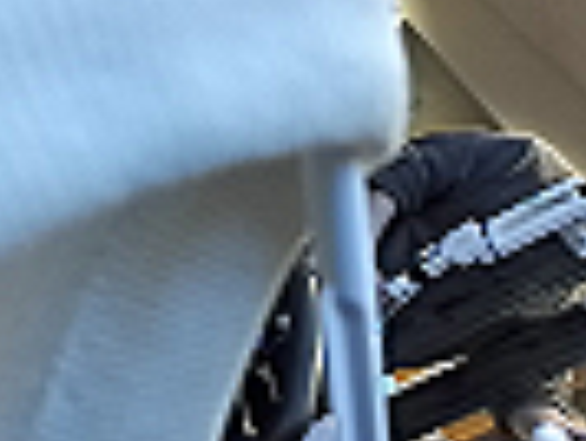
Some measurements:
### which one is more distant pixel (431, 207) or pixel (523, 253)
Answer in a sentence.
Comparing pixel (431, 207) with pixel (523, 253), the object at greater depth is pixel (431, 207).

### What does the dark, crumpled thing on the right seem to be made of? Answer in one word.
Fabric

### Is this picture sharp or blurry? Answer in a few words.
Quite blurry

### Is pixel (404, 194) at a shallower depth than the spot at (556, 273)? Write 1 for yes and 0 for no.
0

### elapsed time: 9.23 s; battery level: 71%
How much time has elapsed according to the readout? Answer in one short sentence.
The elapsed time is 9.23 s.

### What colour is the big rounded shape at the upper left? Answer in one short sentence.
It is pale blue.

